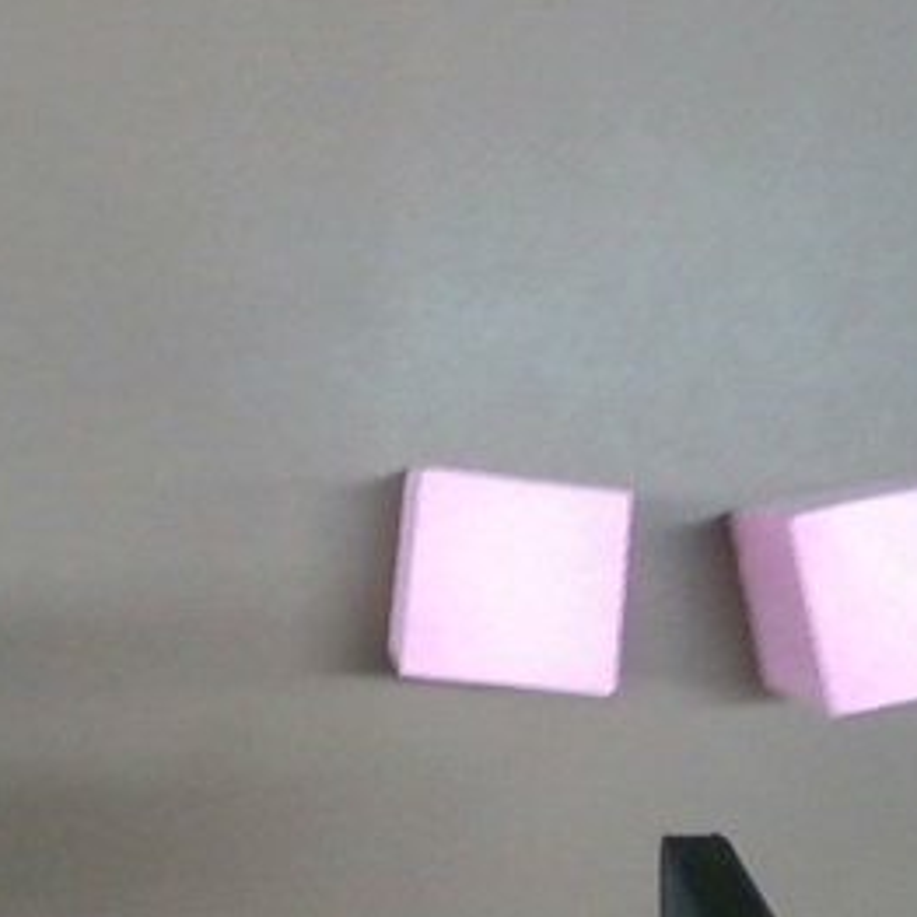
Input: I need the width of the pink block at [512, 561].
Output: 2.6 in.
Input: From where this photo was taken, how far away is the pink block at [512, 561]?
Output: 15.3 in.
